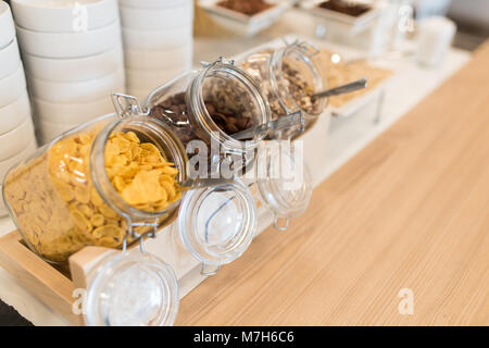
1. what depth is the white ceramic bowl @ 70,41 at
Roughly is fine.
about 98 cm
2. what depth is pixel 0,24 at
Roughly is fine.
about 91 cm
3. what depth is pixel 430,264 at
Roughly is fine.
about 103 cm
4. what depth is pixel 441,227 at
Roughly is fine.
about 110 cm
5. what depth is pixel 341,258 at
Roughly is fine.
about 103 cm
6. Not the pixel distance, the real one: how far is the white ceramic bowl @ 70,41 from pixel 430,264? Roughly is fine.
about 56 cm
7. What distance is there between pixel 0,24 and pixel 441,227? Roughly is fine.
about 66 cm
